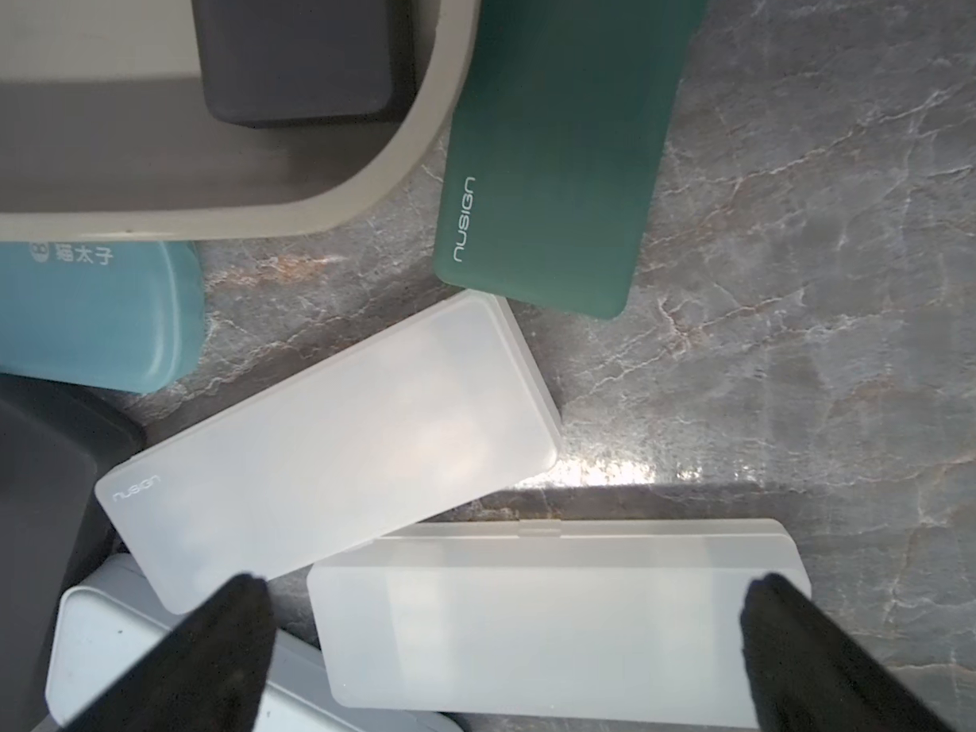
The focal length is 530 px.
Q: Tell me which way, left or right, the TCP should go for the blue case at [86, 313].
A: My answer: left.
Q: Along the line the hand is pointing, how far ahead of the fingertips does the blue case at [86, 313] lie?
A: 12.9 cm in the pointing direction.
